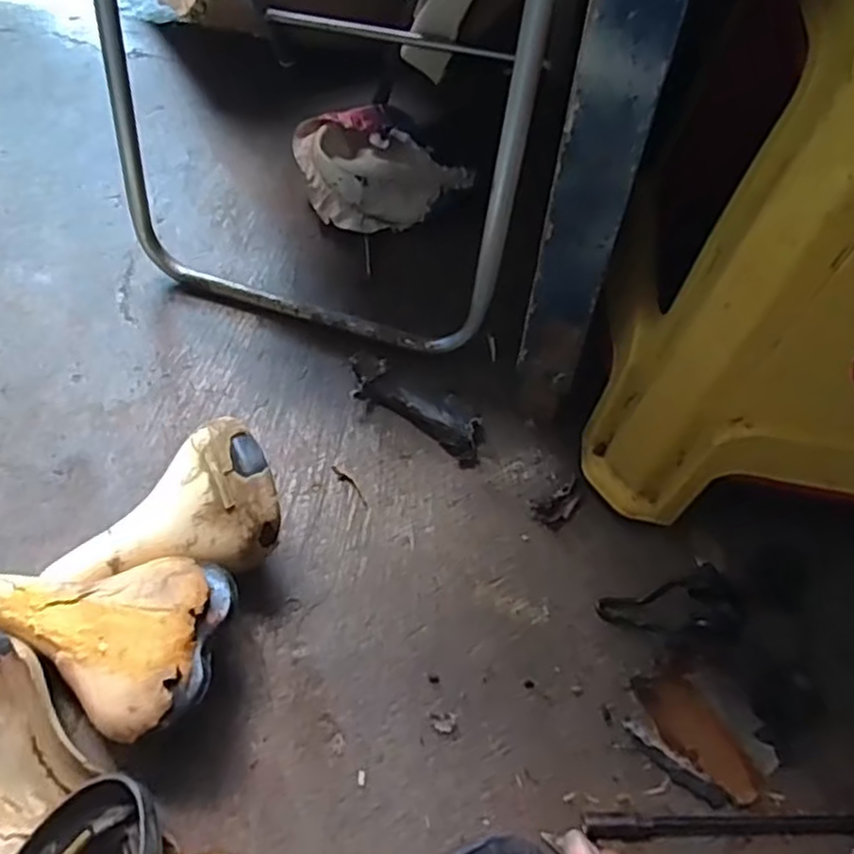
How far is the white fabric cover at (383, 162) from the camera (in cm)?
91.3
